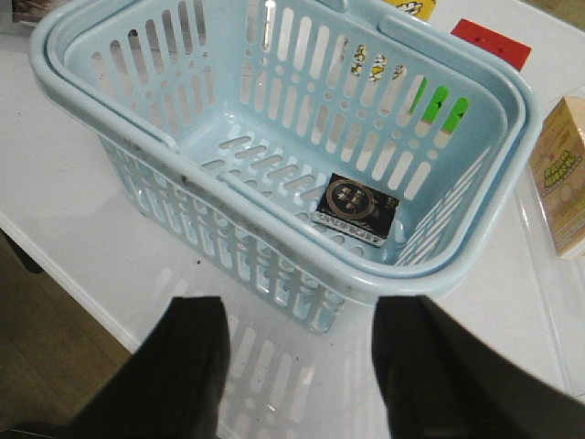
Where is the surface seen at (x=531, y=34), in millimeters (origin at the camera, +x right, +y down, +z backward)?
(372, -268, -698)

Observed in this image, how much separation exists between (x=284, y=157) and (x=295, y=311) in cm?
18.7

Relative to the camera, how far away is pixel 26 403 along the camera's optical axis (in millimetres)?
1059

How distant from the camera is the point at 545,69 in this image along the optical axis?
65.3cm

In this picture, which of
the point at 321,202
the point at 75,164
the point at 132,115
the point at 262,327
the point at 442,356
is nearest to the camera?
the point at 442,356

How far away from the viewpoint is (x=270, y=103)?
0.48 metres

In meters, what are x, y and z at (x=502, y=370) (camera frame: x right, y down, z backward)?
(0.036, 0.027, -0.076)

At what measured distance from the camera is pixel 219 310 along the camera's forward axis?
0.10m

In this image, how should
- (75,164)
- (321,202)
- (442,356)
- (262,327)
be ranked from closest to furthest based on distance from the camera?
(442,356), (262,327), (321,202), (75,164)

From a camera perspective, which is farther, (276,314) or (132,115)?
(276,314)

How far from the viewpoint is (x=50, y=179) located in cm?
45.3

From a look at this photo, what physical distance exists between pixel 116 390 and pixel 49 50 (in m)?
0.28

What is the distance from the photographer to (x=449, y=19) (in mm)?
695

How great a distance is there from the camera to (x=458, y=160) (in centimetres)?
38.2

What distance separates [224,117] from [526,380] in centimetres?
47.3

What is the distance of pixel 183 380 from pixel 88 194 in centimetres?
41.3

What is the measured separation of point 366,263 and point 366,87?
0.22 metres

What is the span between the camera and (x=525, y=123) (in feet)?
1.01

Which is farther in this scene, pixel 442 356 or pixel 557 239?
pixel 557 239

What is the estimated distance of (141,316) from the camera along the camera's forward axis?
38.9 cm

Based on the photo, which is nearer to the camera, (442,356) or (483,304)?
(442,356)

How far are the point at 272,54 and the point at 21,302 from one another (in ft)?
3.59

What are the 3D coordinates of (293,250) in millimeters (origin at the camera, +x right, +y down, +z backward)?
(2, 22, -235)
